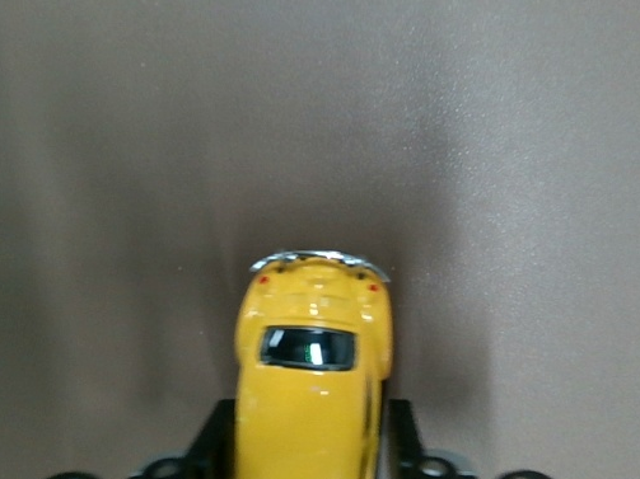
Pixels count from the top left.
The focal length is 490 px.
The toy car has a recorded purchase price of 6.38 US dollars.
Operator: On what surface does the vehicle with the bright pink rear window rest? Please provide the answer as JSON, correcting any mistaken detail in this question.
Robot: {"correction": "The rear window is dark, not bright pink.", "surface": "a plain greyish surface"}
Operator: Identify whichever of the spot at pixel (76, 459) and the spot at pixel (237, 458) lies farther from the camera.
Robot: The spot at pixel (76, 459), it's more distant.
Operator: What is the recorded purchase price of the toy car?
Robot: 6.38 US dollars
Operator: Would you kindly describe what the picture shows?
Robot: A yellow toy car is positioned between black gripper fingers at the bottom of the view, above a plain greyish surface.
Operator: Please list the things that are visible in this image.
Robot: Toy car, black gripper parts, greyish surface
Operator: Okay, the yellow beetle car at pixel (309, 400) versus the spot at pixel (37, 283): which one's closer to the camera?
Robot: Should be the yellow beetle car at pixel (309, 400).
